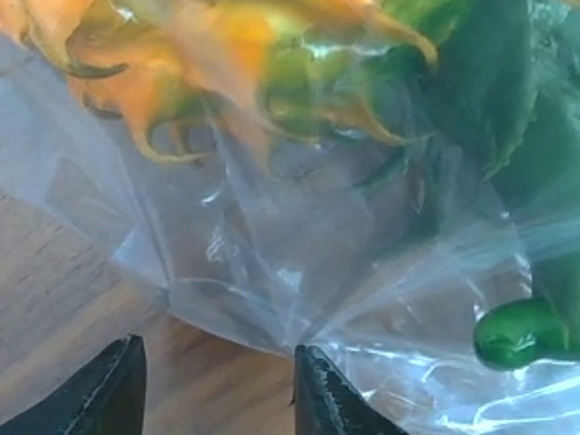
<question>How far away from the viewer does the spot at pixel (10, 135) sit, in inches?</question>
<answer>6.6</answer>
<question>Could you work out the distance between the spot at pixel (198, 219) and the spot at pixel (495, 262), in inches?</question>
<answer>2.6</answer>
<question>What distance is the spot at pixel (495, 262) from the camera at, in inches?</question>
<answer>5.7</answer>
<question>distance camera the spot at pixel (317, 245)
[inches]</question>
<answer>6.3</answer>
